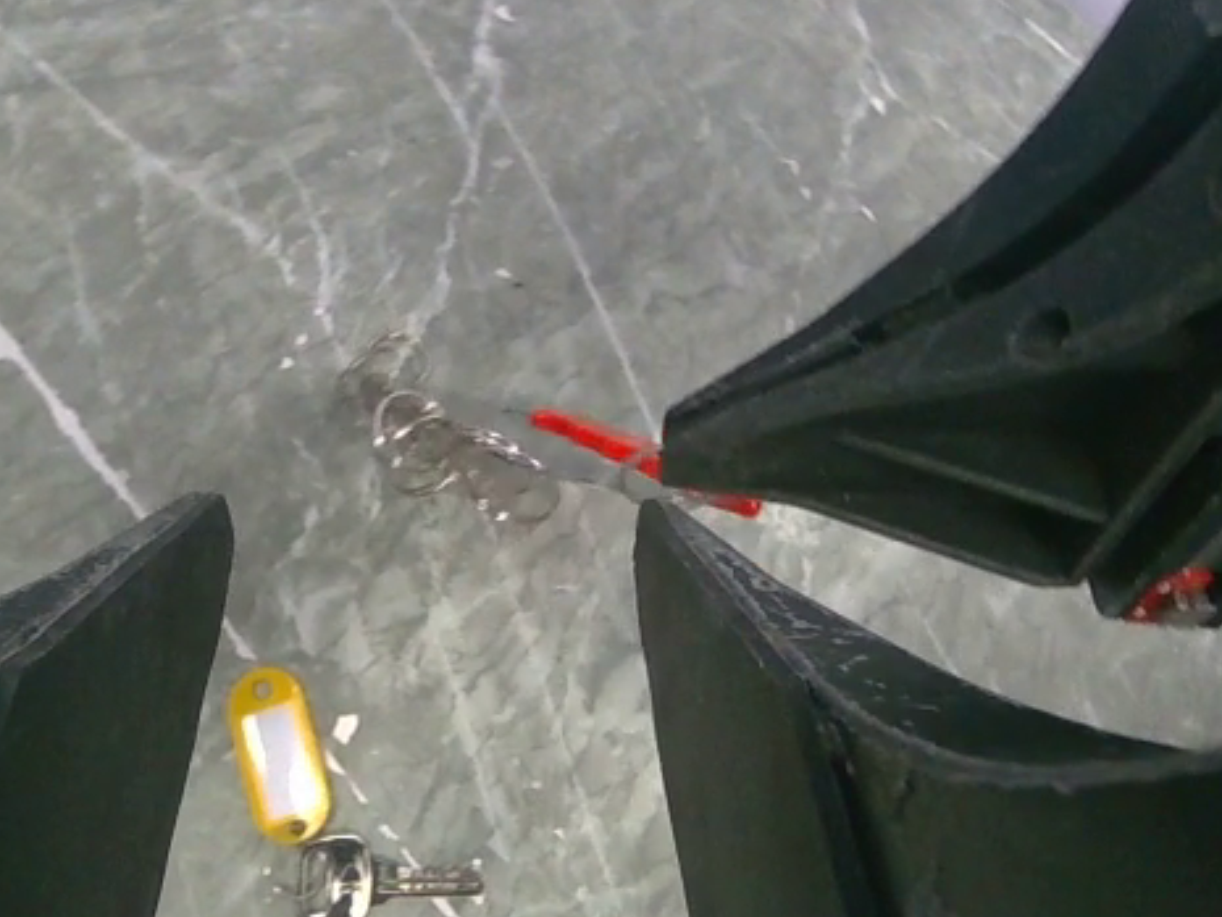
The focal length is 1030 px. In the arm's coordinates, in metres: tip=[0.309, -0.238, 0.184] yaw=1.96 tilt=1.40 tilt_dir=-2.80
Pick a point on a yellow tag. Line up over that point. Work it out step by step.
Yellow tag: pixel (282, 773)
Where the gripper would land: (316, 753)
Error right in the picture ≈ -0.009 m
Error up in the picture ≈ -0.006 m
Picture right, in the arm's axes = (cos(yaw), sin(yaw)) = (cos(1.96), sin(1.96)) = (-0.379, 0.925)
Picture up, in the arm's axes = (-sin(yaw), cos(yaw)) = (-0.925, -0.379)
Move = error right × picture right + error up × picture up = -0.009 × (-0.379, 0.925) + (-0.006) × (-0.925, -0.379) = (0.009, -0.006) m
New position = tip + move = (0.309, -0.238) + (0.009, -0.006) = (0.318, -0.244) m
Distance to move = √(0.009² + (-0.006)²) = 0.011 m
Lined up before moving (within 0.02 m)? 0.011 < 0.02, so yes
